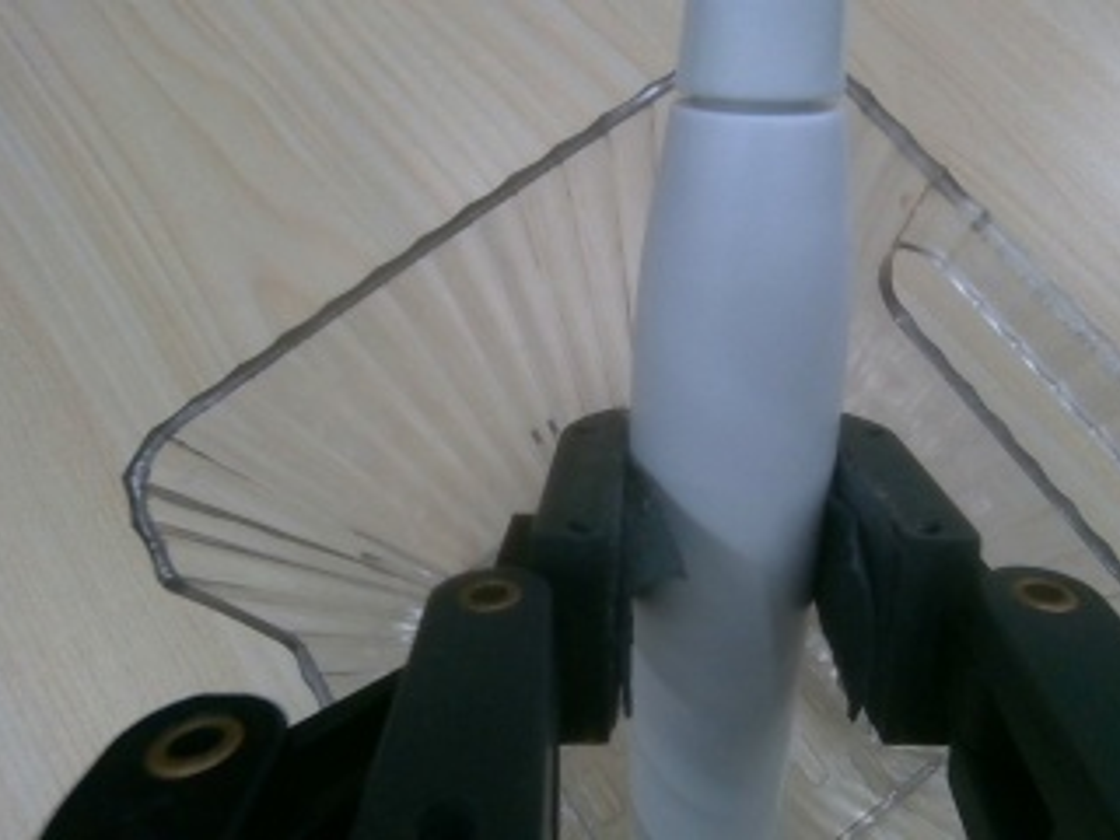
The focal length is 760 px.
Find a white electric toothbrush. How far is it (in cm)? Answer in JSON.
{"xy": [733, 435], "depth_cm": 8.2}
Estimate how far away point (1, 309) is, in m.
0.21
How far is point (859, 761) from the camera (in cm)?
16.9
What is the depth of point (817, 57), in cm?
7.4
